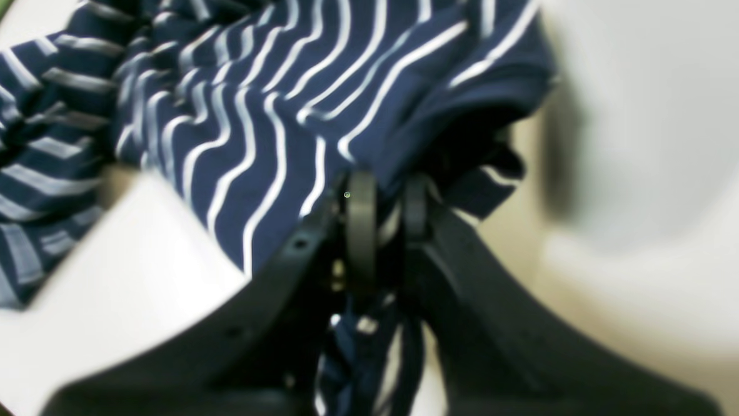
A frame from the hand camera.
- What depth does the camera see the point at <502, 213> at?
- 6.9 in.
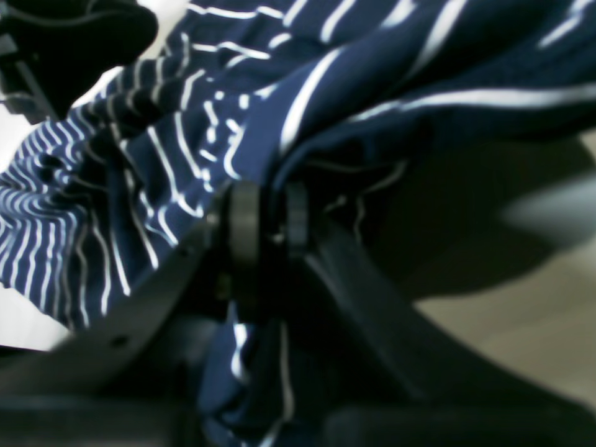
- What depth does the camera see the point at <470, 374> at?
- 2.1 in.
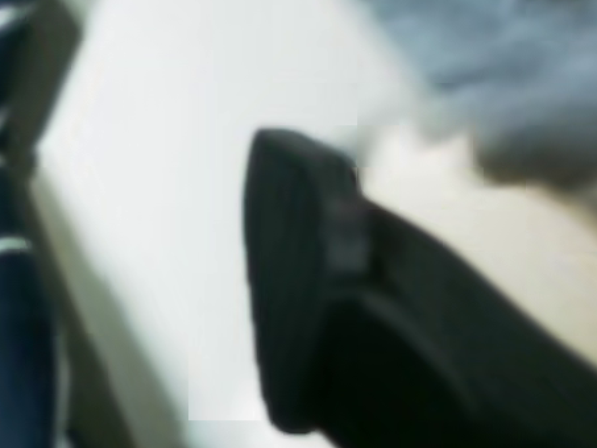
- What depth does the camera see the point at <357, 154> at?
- 7.1 in.
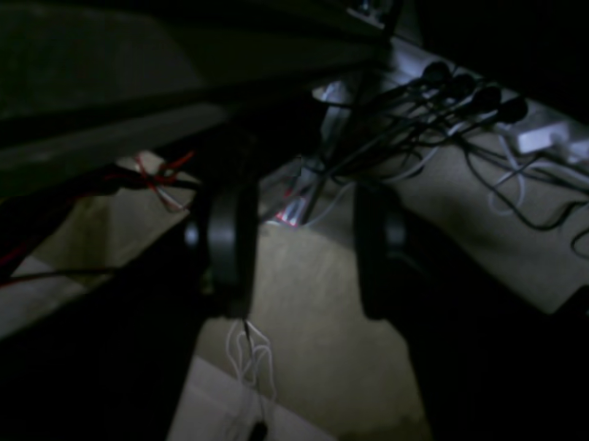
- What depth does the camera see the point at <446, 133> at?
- 36.8 in.
